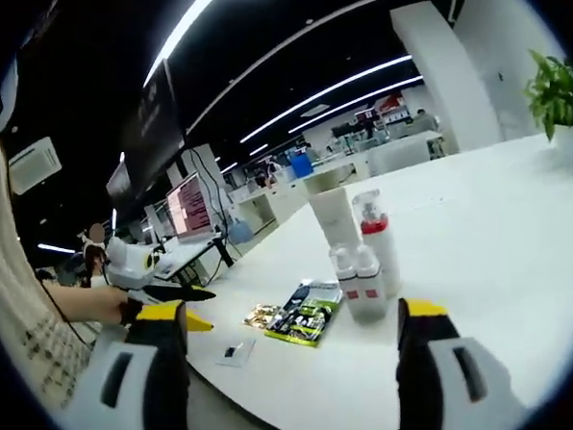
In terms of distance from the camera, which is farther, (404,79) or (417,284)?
(404,79)

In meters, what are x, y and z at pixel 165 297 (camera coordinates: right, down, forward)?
(-0.205, 0.140, 0.276)

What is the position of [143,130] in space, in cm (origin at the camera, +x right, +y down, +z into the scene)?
(-55.3, -32.3, 58.4)

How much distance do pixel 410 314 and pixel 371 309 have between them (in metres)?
0.196

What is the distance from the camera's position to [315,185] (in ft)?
9.960

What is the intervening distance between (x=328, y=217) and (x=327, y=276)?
182 millimetres

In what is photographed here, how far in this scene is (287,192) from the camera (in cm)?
299.4

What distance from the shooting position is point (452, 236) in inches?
11.98

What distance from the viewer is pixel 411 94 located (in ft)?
13.290

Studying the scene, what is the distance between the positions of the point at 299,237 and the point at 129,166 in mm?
887

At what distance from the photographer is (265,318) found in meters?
0.357

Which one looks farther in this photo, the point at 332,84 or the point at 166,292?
the point at 332,84

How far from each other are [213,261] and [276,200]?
1441 mm

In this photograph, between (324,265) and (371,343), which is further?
(324,265)

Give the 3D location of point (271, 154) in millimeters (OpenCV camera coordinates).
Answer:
(-389, -1561, 5035)

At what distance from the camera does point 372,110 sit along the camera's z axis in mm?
4109

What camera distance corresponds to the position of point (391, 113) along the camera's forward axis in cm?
444.9

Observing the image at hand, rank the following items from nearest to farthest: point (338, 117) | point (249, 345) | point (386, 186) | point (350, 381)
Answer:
1. point (350, 381)
2. point (249, 345)
3. point (386, 186)
4. point (338, 117)

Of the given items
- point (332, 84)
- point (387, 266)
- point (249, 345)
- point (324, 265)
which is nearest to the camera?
point (387, 266)

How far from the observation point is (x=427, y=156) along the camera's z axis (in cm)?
90.8

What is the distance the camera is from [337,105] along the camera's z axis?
4.687 metres

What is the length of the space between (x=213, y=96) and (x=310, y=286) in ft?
11.913

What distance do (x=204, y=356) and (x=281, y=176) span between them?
3.008 meters
